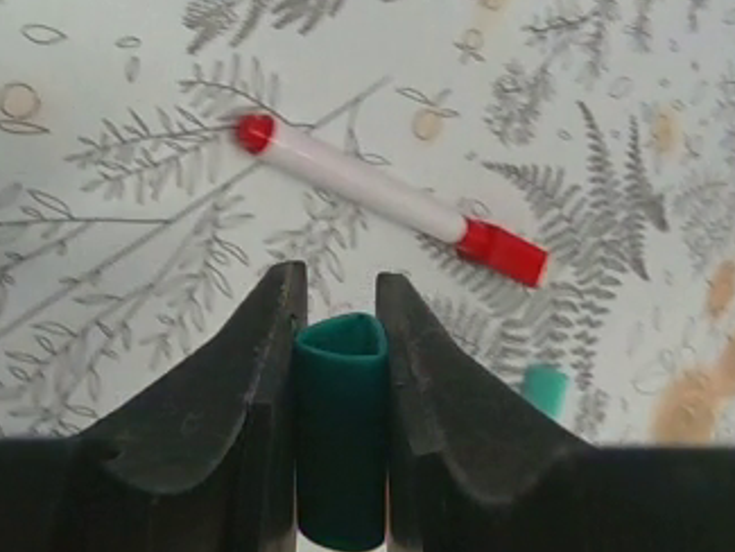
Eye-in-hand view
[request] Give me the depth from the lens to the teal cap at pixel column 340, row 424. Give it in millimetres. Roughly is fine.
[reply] 116
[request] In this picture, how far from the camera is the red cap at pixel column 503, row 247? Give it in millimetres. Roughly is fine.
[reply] 249
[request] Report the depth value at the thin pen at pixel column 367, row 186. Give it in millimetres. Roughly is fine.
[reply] 223
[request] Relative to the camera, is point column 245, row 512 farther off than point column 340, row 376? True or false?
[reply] false
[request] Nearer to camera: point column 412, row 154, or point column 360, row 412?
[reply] point column 360, row 412
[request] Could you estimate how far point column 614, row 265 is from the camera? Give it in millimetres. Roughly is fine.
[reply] 304
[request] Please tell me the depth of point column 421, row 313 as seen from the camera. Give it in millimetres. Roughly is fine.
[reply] 121
